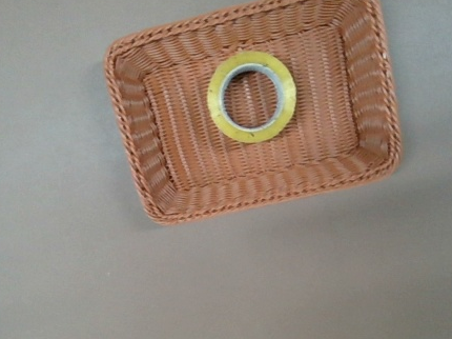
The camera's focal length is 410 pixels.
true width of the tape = 11.2 cm
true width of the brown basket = 34.5 cm
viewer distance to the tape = 50.3 cm
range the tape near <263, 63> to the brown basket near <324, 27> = 11.2 cm
